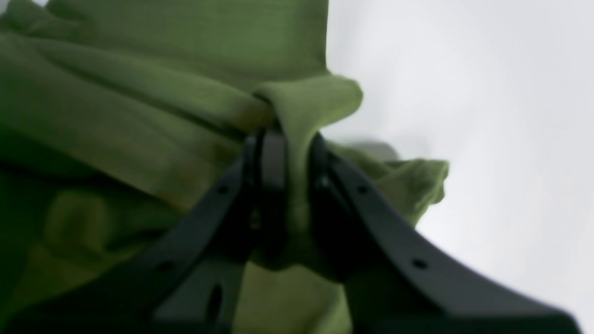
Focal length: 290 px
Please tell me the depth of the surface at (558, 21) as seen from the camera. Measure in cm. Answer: 20.7 cm
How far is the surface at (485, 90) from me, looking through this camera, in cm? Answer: 20.2 cm
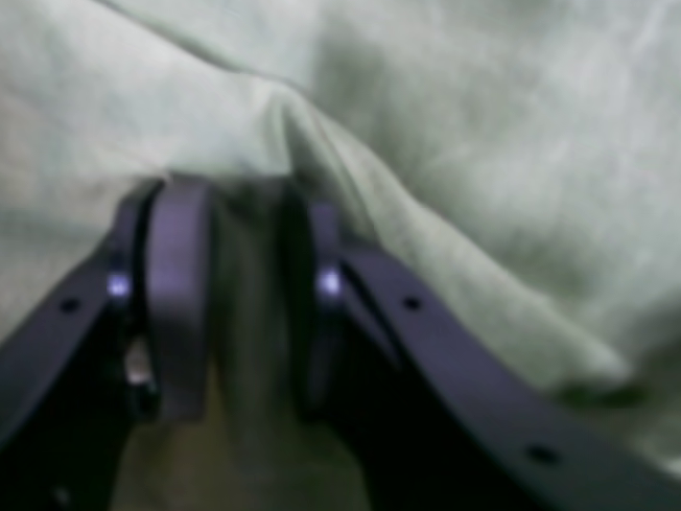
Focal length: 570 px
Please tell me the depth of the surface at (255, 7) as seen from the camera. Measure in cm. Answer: 10.5 cm
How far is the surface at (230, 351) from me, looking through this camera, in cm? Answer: 10.1 cm
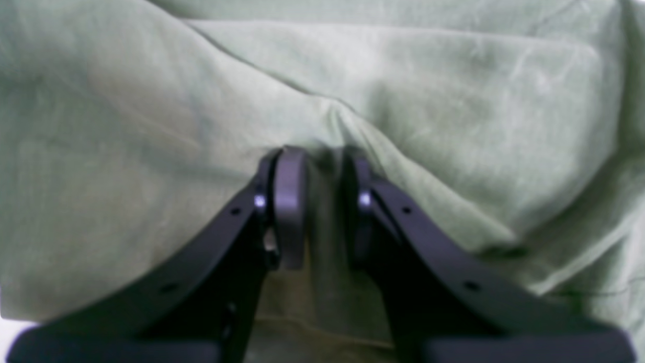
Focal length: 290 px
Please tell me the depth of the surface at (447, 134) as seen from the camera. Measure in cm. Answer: 11.0 cm
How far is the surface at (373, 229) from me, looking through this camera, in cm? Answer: 8.8 cm
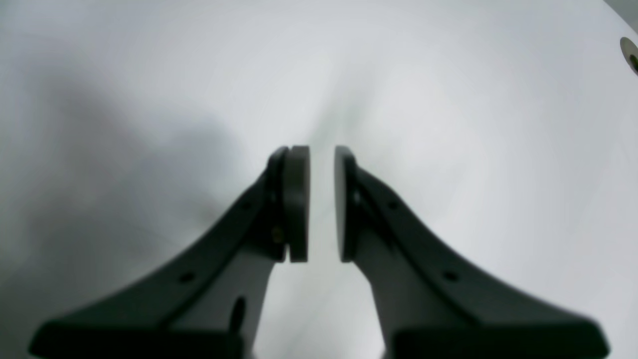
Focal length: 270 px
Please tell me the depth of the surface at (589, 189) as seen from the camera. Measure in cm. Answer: 26.5 cm
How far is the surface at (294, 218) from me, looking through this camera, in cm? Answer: 9.1 cm
